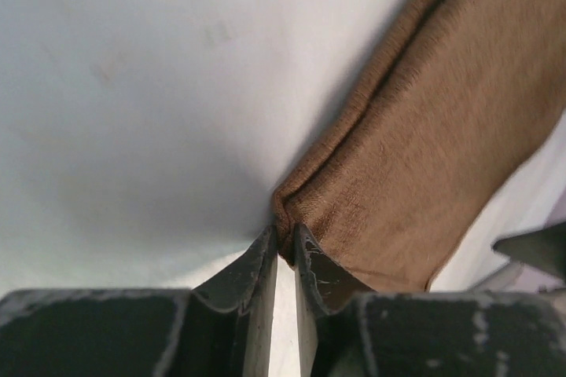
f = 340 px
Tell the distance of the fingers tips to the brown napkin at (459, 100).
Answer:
5.1 in
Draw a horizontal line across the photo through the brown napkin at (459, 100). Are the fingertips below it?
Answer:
yes
